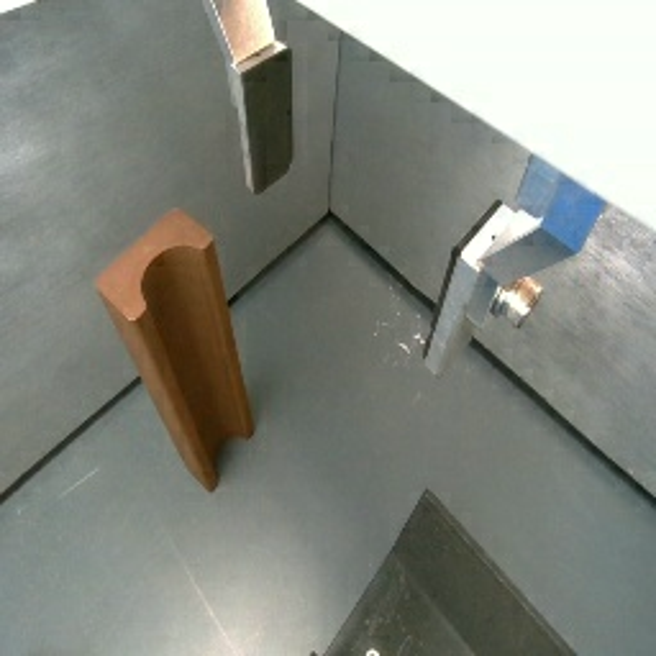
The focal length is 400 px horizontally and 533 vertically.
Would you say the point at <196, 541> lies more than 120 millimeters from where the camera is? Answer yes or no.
Yes.

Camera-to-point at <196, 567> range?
262 millimeters.

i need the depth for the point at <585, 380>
292 millimeters.

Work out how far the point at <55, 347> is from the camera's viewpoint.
290 millimeters.

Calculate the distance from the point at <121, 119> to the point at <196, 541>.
243 millimeters.

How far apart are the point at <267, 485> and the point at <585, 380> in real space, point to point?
239 millimeters.

